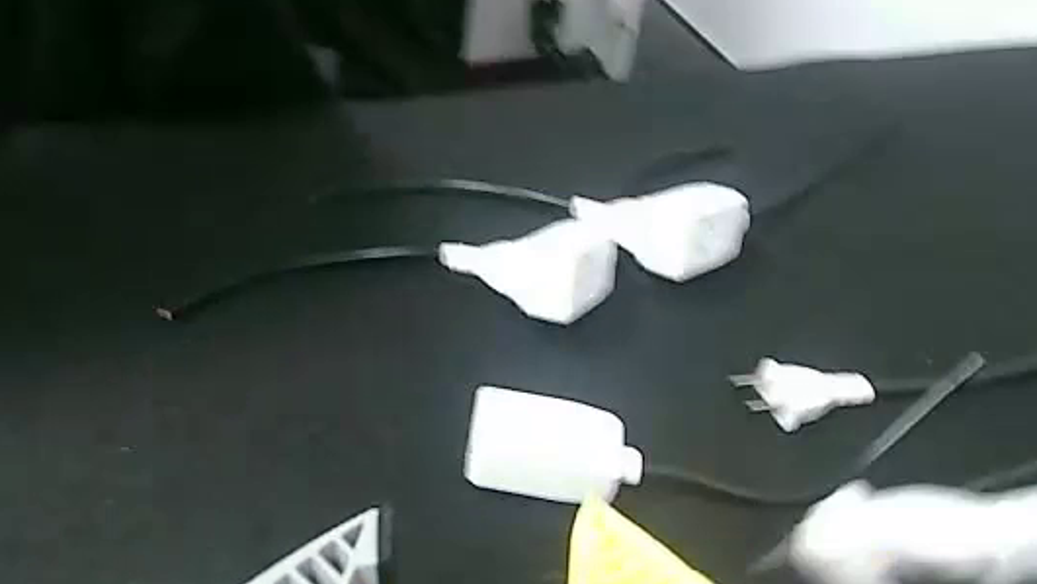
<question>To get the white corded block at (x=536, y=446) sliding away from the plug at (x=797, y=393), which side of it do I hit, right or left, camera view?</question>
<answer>right</answer>
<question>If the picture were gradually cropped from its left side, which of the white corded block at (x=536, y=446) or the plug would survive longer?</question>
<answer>the plug</answer>
